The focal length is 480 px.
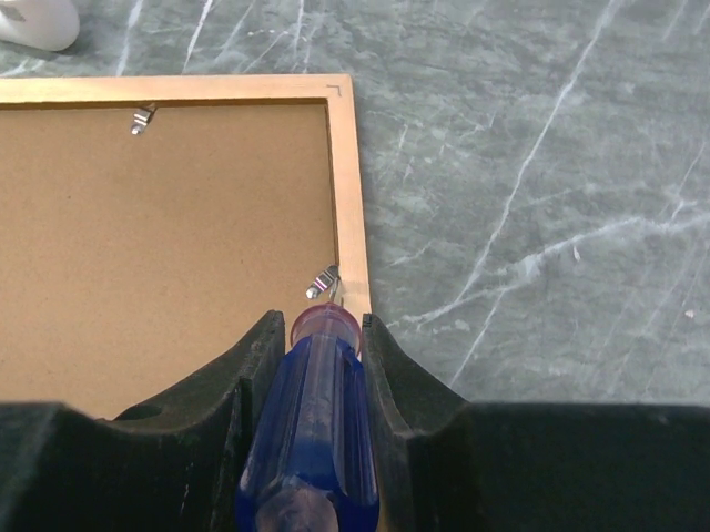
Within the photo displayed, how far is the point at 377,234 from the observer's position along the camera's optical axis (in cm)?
27.8

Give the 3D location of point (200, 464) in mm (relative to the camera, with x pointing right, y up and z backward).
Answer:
(-19, -25, -59)

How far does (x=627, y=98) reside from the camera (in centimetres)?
31.7

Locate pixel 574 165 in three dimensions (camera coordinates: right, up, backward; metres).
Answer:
(0.137, 0.063, -0.303)

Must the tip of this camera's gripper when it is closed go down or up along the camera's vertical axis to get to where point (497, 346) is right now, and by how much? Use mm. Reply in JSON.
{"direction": "down", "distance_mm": 27}

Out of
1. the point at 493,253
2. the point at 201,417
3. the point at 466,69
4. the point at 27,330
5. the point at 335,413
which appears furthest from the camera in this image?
the point at 466,69

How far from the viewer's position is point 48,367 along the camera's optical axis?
232 mm

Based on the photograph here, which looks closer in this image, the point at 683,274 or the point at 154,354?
the point at 154,354

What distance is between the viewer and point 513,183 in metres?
0.295

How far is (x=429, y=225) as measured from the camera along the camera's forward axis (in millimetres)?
283

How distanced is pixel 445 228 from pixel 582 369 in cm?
11.2

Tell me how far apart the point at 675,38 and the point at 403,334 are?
28.1 centimetres

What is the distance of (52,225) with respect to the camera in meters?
0.248

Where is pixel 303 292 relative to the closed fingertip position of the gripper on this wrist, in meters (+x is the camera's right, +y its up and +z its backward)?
(-0.018, 0.004, -0.112)

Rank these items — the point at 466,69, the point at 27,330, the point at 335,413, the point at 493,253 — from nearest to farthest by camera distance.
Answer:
the point at 335,413
the point at 27,330
the point at 493,253
the point at 466,69

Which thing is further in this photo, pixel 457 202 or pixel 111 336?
pixel 457 202

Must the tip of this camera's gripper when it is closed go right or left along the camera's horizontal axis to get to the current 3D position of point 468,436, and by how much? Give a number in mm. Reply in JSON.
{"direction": "right", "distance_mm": 18}

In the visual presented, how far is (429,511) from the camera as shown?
4.9 centimetres

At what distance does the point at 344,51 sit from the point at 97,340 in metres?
0.220

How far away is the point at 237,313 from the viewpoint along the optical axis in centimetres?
25.5

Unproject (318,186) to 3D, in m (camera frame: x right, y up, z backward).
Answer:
(-0.021, 0.045, -0.275)

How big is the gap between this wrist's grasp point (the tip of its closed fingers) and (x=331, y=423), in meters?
0.049

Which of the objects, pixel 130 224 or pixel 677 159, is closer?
pixel 130 224

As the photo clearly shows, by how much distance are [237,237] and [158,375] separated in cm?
8.3

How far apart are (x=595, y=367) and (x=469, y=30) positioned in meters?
0.223

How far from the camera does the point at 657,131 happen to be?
315mm

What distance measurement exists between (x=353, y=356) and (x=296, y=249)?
0.456 feet
